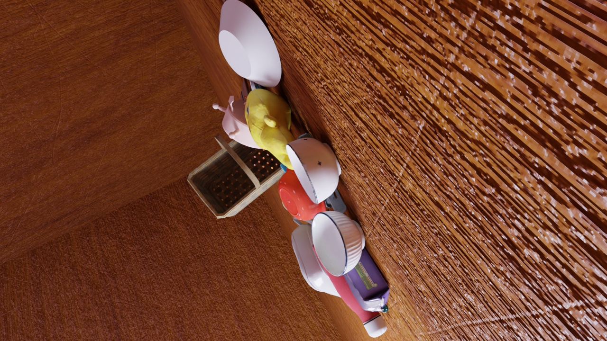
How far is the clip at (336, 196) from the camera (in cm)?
84.2
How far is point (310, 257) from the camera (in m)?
1.10
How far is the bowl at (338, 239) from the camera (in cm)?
78.9
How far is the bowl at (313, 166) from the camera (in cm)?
73.1
